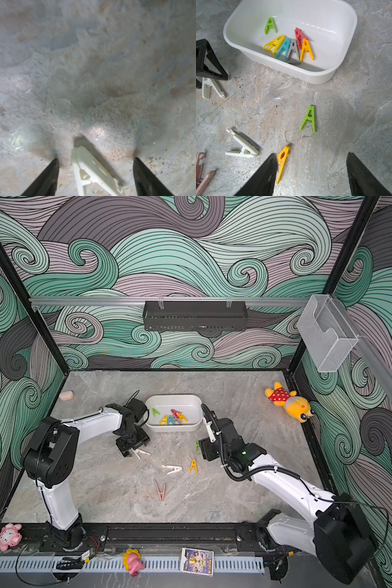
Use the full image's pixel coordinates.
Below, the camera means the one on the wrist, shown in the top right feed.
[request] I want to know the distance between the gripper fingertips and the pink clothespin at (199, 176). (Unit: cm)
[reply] 24.0 centimeters
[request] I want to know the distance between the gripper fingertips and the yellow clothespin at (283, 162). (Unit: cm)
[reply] 11.9 centimeters
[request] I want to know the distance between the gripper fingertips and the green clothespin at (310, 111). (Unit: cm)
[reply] 12.8 centimeters
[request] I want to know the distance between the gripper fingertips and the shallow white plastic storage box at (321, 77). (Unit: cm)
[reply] 12.4 centimeters
